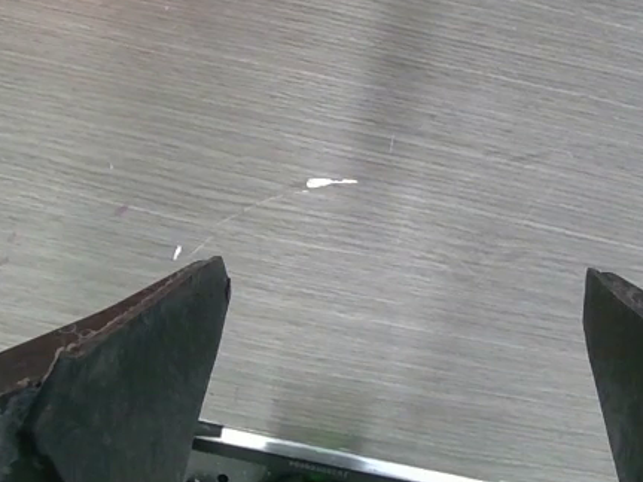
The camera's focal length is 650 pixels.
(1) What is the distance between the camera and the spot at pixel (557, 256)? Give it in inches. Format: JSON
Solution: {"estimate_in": 12.7}
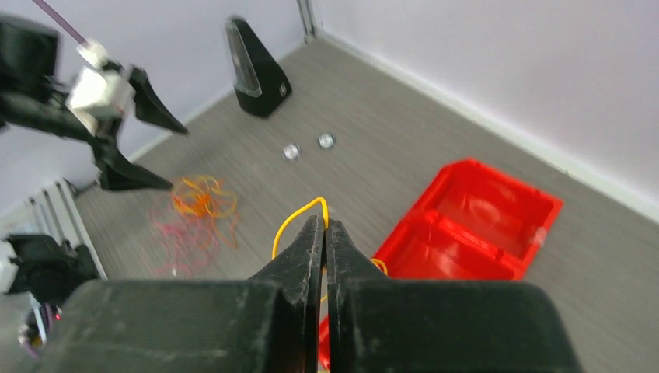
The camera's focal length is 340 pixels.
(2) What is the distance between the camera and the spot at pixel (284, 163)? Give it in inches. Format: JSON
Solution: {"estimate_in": 26.8}
